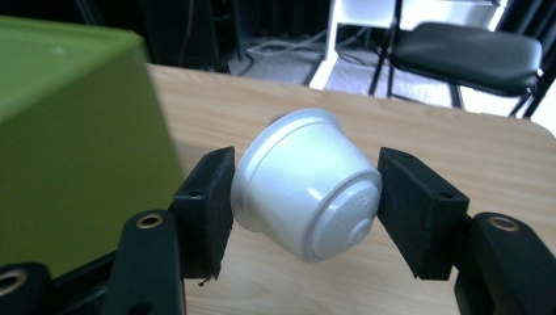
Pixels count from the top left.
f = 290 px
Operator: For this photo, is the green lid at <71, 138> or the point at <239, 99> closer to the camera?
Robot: The green lid at <71, 138>.
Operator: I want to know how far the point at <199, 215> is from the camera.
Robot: 2.8 inches.
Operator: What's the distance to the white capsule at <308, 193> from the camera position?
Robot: 3.2 inches.
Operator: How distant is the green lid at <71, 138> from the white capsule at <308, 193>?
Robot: 4.0 inches.
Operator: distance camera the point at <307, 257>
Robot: 3.5 inches.
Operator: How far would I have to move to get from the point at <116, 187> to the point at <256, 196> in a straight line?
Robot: 3.7 inches.
